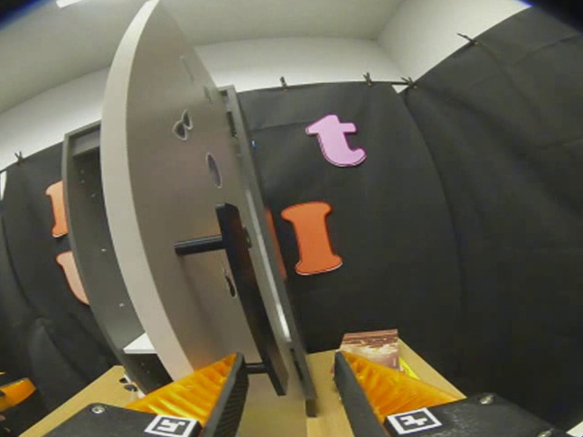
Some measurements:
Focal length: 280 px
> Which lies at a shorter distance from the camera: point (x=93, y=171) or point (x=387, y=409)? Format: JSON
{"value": "point (x=387, y=409)"}
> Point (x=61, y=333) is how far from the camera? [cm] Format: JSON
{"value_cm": 72.6}
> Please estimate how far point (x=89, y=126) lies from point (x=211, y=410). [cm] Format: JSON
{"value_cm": 69.7}
